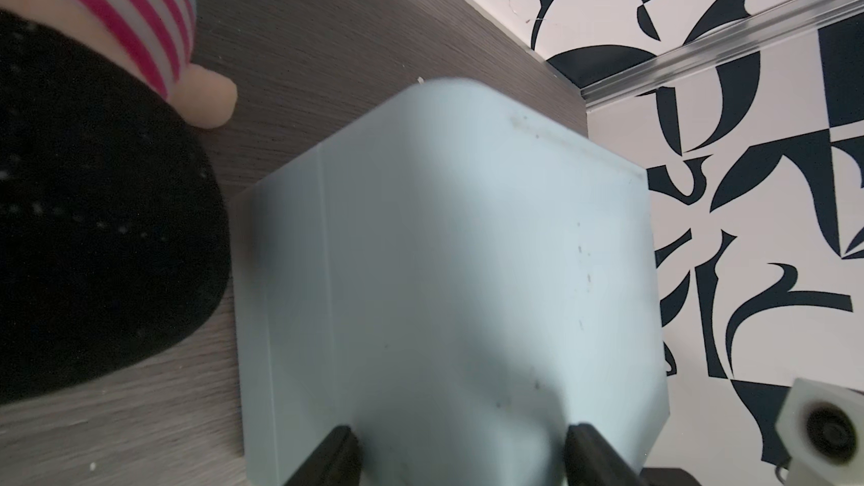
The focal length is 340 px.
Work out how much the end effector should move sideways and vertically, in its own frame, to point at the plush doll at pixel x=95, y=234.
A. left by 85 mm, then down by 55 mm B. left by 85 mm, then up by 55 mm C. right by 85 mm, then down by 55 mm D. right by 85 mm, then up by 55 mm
B
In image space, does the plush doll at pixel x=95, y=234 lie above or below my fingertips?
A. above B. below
A
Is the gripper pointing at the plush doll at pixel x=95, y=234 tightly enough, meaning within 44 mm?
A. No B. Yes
A
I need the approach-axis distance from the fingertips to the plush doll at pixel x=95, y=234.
11 mm
